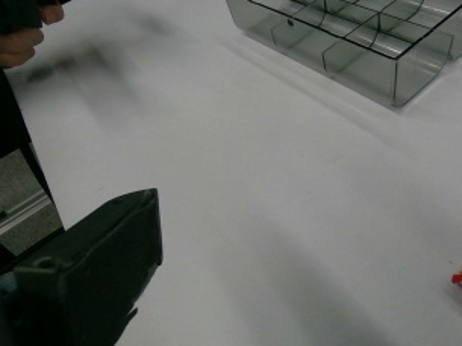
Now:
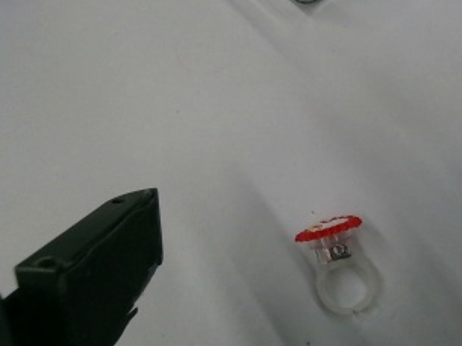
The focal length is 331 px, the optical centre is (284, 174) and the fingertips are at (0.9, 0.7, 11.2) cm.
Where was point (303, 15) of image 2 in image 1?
[395, 115]
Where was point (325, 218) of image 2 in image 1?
out of view
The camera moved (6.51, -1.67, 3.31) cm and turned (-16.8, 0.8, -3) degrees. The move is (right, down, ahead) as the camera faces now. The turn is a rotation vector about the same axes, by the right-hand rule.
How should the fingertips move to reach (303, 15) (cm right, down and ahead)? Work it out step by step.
Match in image 1: (395, 115)
Lens distortion: small
Corrected for the turn = (395, 115) rotated by (16.8, -0.8, 3) degrees = (407, 13)
Parallax in x = 407 - 303 = 104 px
Pixels from centre = 407 - 284 = 123 px
Depth = (focal length * move right - pixels from centre * move ahead) / parallax = (331 * 6.51 - 123 * 3.31) / 104 = (2154.81 - 407.13) / 104 = 1747.68 / 104 = 16.8 cm
Right of the camera = (x - centre x) * depth / focal length = (303 - 284) * 16.8 / 331 = 1.0 cm
Down from the camera = (y - centre y) * depth / focal length = (15 - 174) * 16.8 / 331 = -8.1 cm
Offset = (right, down, depth) - fingertips = (1.0, -8.1, 16.8) - (0.9, 0.7, 11.2) = (0.1, -8.8, 5.6) cm
Between the fingers? no
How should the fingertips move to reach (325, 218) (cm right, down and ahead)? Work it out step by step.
Match in image 1: out of view, so can't triangulate
Depth by eye: about 12.9 cm
Right of the camera = (x - centre x) * depth / focal length = (325 - 284) * 12.9 / 331 = 1.6 cm
Down from the camera = (y - centre y) * depth / focal length = (218 - 174) * 12.9 / 331 = 1.7 cm
Offset = (right, down, depth) - fingertips = (1.6, 1.7, 12.9) - (0.9, 0.7, 11.2) = (0.7, 1.0, 1.7) cm
Between the fingers? maybe
